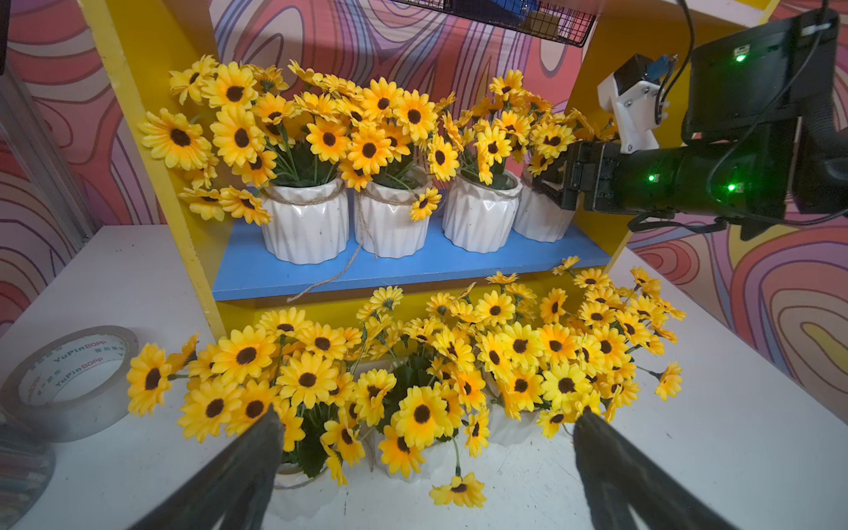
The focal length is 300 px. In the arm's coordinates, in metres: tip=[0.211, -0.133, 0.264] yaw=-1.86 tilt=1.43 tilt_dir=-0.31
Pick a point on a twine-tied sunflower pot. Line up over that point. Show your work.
Twine-tied sunflower pot: pixel (307, 230)
Spot straight below the gripper: below the picture
Offset right in the picture ≈ -0.105 m
Offset up in the picture ≈ 0.202 m
Picture right, in the arm's axes = (cos(yaw), sin(yaw)) = (cos(-1.86), sin(-1.86)) = (-0.285, -0.958)
Picture up, in the arm's axes = (-sin(yaw), cos(yaw)) = (0.958, -0.285)
Move = offset right × picture right + offset up × picture up = -0.105 × (-0.285, -0.958) + 0.202 × (0.958, -0.285) = (0.223, 0.043) m
New position = tip + move = (0.211, -0.133) + (0.223, 0.043) = (0.434, -0.090) m
Distance to move = √(0.223² + 0.043²) = 0.227 m
Lined up already (within 0.02 m)? 0.227 ≥ 0.02, so no
